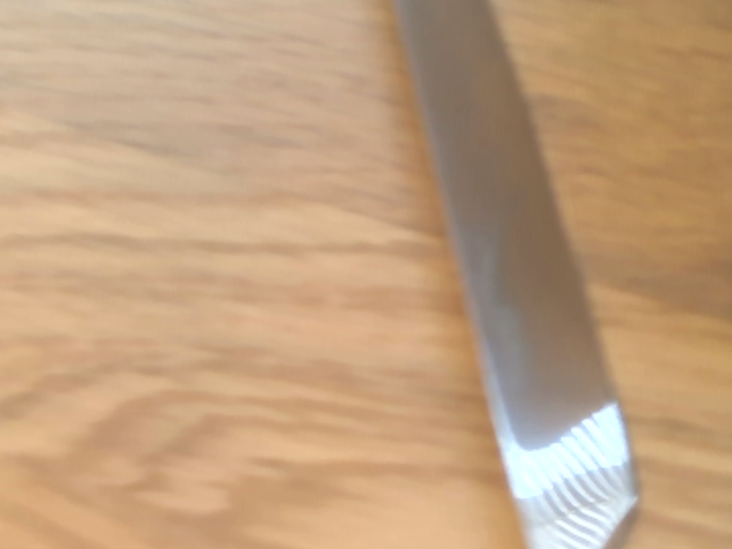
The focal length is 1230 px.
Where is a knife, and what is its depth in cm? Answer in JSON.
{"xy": [556, 417], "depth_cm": 17.6}
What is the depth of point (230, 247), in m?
0.18
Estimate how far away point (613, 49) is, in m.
0.18
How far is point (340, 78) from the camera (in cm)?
18.0
